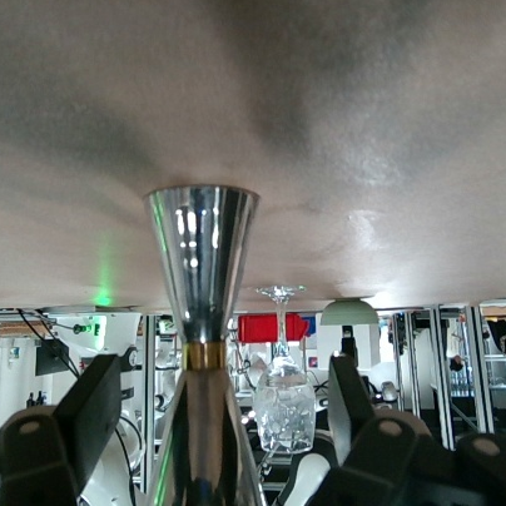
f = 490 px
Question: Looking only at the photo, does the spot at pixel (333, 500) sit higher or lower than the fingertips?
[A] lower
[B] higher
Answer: A

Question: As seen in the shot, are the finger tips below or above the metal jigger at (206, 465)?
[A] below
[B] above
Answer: B

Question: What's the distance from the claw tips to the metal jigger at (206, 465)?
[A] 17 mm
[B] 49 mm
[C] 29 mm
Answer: C

